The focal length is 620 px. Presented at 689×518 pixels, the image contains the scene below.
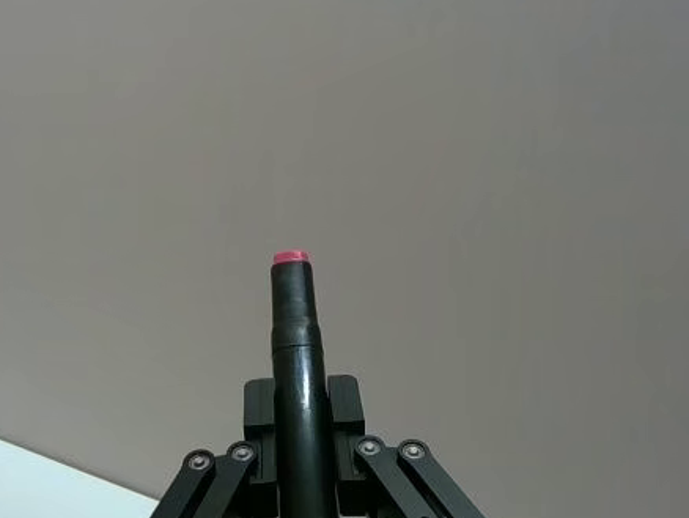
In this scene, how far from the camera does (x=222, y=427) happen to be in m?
0.376

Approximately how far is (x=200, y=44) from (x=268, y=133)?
0.061 metres

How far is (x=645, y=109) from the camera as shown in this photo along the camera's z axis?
0.893ft

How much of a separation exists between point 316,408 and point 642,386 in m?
0.210

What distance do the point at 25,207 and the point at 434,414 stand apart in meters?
0.279

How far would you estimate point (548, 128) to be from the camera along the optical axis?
0.284m

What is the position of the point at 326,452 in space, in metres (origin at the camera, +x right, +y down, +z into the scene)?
(-0.005, 0.045, 0.148)

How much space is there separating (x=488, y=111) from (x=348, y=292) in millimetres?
116

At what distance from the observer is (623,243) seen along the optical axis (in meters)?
0.289

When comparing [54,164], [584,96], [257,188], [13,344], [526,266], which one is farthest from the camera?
[13,344]

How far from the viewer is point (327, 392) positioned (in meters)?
0.158

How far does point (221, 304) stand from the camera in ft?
1.166

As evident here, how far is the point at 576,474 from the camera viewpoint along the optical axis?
1.062 feet

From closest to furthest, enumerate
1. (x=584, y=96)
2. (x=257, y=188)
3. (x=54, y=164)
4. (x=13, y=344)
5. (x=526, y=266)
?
(x=584, y=96) < (x=526, y=266) < (x=257, y=188) < (x=54, y=164) < (x=13, y=344)

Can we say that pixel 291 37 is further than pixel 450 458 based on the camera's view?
No

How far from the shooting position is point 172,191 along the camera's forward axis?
34.6cm

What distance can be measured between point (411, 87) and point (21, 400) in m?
0.340

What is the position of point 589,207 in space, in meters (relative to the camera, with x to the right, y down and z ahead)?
(0.109, -0.024, 0.289)

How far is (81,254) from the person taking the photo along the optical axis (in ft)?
1.230

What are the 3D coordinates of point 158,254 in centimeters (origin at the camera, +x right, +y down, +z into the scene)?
(-11.0, -0.3, 35.9)

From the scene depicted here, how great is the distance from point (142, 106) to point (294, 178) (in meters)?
0.100

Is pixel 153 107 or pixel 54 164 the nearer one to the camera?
pixel 153 107

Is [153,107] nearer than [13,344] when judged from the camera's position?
Yes
